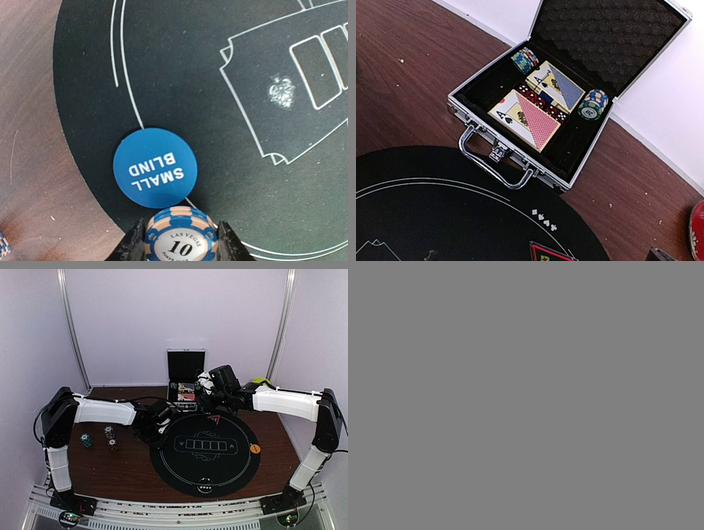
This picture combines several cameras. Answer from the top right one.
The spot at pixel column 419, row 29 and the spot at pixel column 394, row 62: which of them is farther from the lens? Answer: the spot at pixel column 419, row 29
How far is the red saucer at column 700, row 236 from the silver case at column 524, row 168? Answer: about 380 millimeters
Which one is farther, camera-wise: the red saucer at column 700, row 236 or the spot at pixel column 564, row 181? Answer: the red saucer at column 700, row 236
